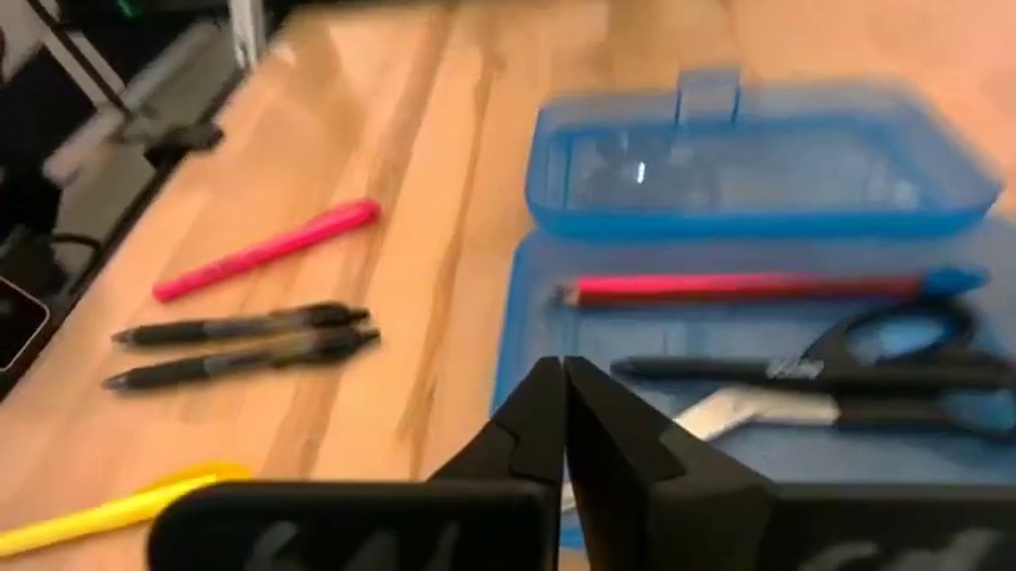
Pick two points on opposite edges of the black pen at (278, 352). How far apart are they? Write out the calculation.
Real size ≈ 13.8 cm
Edges: (106, 379), (378, 338)
Apparent size = √((378 − 106)² + (379 − 338)²) = 275 px
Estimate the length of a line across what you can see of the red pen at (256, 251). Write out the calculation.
Real size ≈ 13.5 cm
Edges: (153, 293), (377, 204)
Apparent size = √((377 − 153)² + (293 − 204)²) = 241 px
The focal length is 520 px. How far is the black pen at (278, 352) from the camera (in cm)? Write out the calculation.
Distance = focal length × real size / apparent size = 520 × 13.8 / 275 = 26.1 cm
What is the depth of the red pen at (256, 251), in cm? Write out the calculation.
Distance = focal length × real size / apparent size = 520 × 13.5 / 241 = 29.1 cm
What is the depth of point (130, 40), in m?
2.185
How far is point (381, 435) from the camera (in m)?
0.225
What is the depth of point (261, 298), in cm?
28.6
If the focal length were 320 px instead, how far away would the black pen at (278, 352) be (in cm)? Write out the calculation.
Distance = focal length × real size / apparent size = 320 × 13.8 / 275 = 16.1 cm
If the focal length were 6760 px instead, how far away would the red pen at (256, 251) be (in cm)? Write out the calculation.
Distance = focal length × real size / apparent size = 6760 × 13.5 / 241 = 378.7 cm
